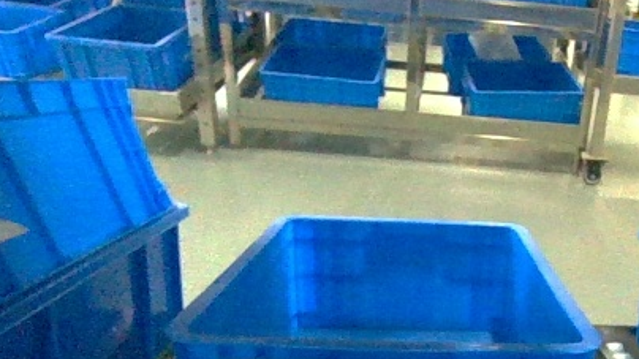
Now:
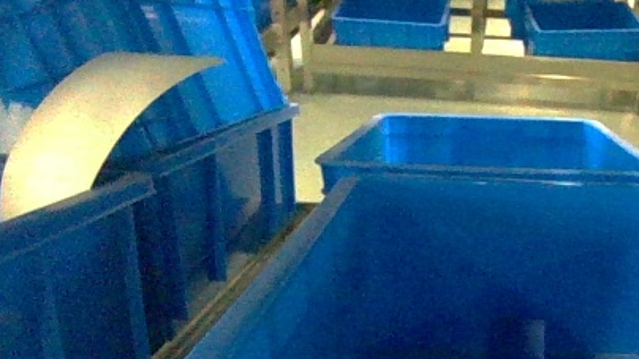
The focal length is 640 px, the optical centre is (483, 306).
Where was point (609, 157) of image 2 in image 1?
[536, 283]
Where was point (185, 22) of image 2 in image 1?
[19, 141]
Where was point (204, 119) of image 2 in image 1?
[36, 261]
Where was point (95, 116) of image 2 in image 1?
out of view
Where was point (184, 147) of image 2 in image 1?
out of view
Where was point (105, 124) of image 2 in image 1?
out of view
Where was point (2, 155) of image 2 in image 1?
out of view
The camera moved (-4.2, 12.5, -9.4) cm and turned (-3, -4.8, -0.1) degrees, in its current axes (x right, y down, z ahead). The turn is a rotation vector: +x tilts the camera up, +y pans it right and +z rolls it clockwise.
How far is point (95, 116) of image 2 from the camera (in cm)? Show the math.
In image 1: out of view, so can't triangulate
Depth: about 46.1 cm
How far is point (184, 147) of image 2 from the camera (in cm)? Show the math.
In image 1: out of view, so can't triangulate
Depth: about 58.2 cm
